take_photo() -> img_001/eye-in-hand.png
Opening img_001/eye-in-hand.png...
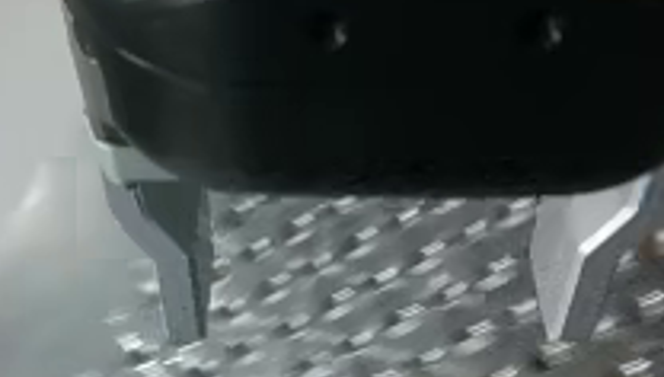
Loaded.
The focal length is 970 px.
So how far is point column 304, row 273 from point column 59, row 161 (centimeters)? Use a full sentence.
The distance of point column 304, row 273 from point column 59, row 161 is about 9.7 cm.
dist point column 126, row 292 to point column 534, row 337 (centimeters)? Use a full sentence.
Point column 126, row 292 and point column 534, row 337 are 12.2 cm apart.
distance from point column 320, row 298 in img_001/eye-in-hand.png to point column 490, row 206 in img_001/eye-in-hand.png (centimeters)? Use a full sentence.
In the real scene, point column 320, row 298 in img_001/eye-in-hand.png and point column 490, row 206 in img_001/eye-in-hand.png are separated by 5.6 cm, point to point.
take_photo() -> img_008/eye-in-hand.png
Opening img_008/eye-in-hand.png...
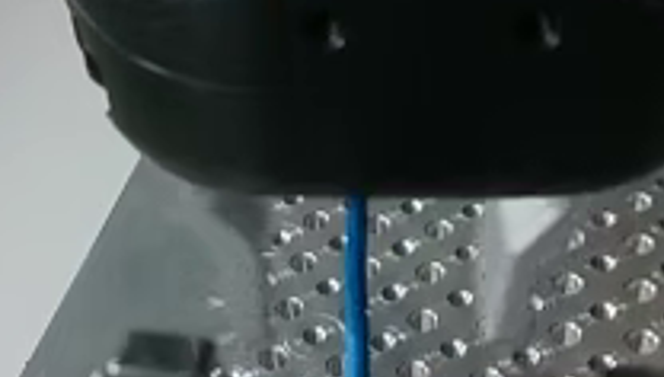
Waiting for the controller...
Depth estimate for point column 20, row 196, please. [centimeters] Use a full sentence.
Looking through the camera, point column 20, row 196 is about 144.6 cm away.
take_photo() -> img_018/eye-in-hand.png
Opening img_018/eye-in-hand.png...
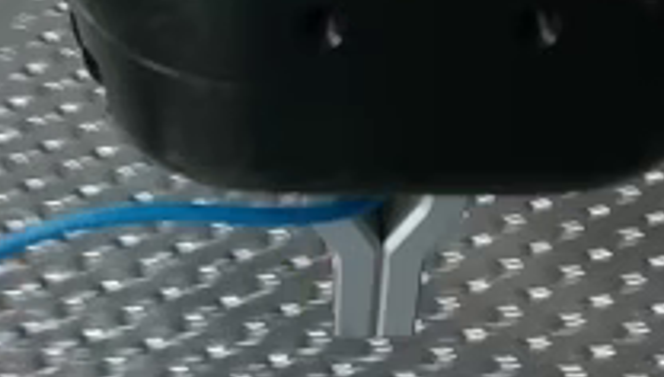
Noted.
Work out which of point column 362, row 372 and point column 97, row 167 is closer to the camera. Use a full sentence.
Out of point column 362, row 372 and point column 97, row 167, closest to the camera is point column 362, row 372.
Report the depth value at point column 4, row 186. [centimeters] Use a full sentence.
The depth of point column 4, row 186 is 34.1 cm.
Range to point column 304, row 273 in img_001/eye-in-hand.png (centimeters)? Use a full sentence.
The depth at point column 304, row 273 in img_001/eye-in-hand.png is 28.5 cm.
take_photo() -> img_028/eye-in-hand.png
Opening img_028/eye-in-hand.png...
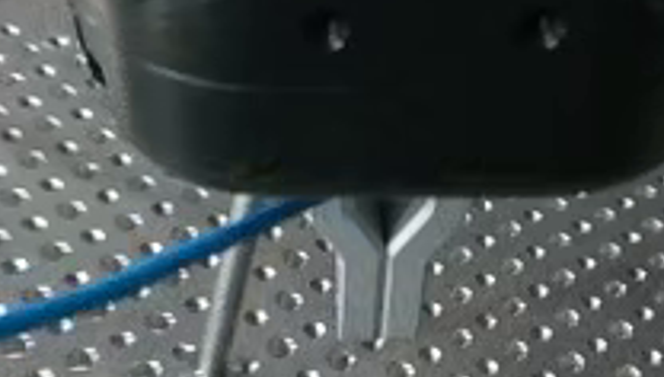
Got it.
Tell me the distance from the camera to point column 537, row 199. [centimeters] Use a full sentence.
The z-distance from the camera to point column 537, row 199 is 39.2 cm.
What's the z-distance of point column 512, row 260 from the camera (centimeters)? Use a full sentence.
The photo places point column 512, row 260 at a depth of 36.5 cm.
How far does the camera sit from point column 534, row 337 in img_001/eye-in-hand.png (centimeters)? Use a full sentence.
The photo places point column 534, row 337 in img_001/eye-in-hand.png at a depth of 26.2 cm.
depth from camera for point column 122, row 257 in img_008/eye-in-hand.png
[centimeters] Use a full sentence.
In camera coordinates, point column 122, row 257 in img_008/eye-in-hand.png has a depth of 31.4 cm.
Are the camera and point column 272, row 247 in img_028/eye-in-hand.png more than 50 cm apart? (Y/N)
N
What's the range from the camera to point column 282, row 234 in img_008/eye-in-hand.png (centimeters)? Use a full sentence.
The camera sees point column 282, row 234 in img_008/eye-in-hand.png at a depth of 31.4 cm.
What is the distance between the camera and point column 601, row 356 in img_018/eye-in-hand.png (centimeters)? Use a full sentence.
The range from the camera to point column 601, row 356 in img_018/eye-in-hand.png is 31.0 cm.
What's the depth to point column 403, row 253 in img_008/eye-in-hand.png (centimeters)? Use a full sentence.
The depth of point column 403, row 253 in img_008/eye-in-hand.png is 30.4 cm.
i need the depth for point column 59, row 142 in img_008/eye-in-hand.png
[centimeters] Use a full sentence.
The photo places point column 59, row 142 in img_008/eye-in-hand.png at a depth of 153.7 cm.
